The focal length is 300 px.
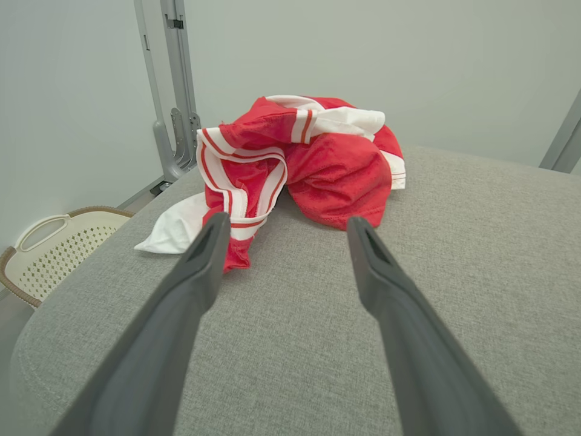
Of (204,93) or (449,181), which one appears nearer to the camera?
(449,181)

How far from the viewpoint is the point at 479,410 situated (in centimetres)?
5.4

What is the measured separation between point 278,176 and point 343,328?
0.463 ft

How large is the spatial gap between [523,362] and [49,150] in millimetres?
755

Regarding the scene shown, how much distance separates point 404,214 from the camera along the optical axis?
0.304 meters

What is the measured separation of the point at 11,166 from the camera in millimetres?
491

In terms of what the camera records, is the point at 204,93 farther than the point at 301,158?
Yes

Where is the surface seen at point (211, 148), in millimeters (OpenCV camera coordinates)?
(-65, -57, 236)

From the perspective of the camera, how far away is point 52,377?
0.193m

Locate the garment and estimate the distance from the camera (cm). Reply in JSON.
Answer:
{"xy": [317, 157], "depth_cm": 26.1}

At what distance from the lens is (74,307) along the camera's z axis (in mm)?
229

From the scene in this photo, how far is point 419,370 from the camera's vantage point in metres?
0.061

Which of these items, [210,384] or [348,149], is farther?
[348,149]

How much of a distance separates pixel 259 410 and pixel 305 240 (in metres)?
0.139

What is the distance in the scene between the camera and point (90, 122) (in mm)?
610

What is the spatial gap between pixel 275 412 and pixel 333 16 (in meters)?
0.740

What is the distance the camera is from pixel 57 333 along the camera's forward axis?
0.215 meters

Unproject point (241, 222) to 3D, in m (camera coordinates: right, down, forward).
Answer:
(-0.037, 0.003, 0.219)
